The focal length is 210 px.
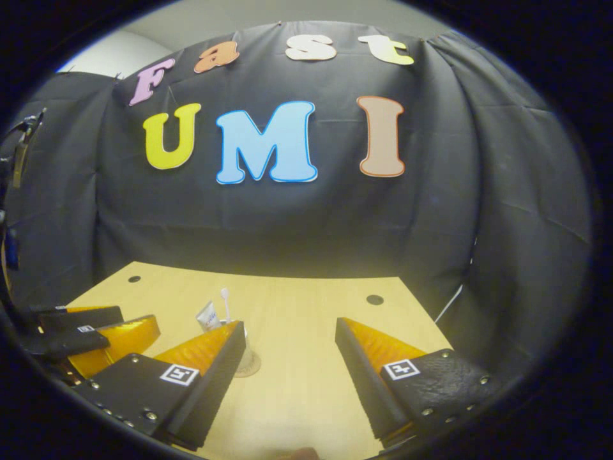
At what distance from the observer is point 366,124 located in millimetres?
562

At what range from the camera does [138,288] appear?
505 millimetres

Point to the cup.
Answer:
(246, 358)

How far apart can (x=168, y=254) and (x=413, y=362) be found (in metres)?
0.94

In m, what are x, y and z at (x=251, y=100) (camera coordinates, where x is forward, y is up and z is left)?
(0.575, 0.523, 0.180)

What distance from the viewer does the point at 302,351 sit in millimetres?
363

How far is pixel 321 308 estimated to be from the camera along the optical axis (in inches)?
20.54

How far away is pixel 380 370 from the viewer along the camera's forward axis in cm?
7.3

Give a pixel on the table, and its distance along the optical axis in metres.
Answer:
(311, 319), 0.474 metres

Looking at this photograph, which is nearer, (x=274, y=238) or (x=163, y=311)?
(x=163, y=311)

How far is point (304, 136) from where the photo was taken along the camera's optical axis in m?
0.59

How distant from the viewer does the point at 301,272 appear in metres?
0.71

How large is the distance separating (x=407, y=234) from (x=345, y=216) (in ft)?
0.72

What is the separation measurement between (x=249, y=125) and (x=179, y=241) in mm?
586

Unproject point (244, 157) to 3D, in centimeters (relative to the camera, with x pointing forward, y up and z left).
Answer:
(63.0, 27.8, 20.3)

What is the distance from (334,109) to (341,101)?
0.151ft

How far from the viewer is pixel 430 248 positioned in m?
0.60

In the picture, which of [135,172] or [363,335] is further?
[135,172]
